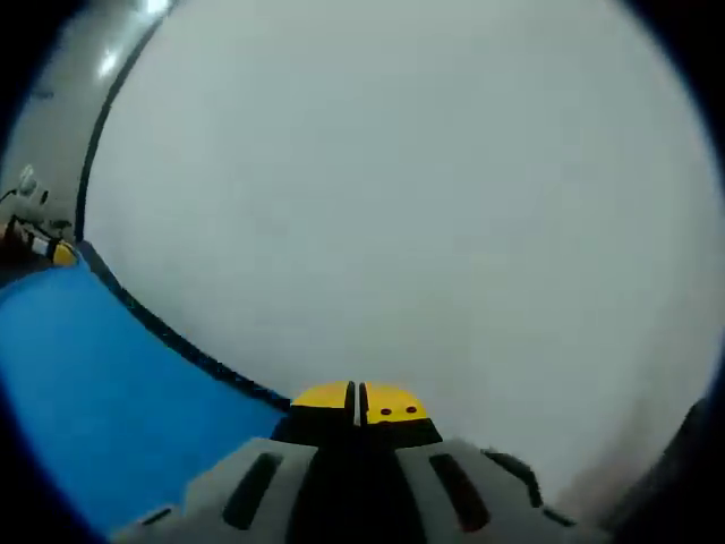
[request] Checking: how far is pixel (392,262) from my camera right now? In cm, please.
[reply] 14.1 centimetres.
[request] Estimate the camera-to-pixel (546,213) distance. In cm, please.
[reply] 11.0 centimetres, roughly.
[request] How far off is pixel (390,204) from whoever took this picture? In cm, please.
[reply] That's 13.7 centimetres.
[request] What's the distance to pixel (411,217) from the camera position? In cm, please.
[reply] Estimated at 13.5 centimetres.
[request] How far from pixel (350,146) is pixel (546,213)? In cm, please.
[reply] roughly 13.0 centimetres
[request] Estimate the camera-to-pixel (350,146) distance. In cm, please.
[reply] Its depth is about 13.9 centimetres.
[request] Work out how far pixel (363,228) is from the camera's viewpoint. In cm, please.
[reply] The camera is 14.3 centimetres from pixel (363,228).
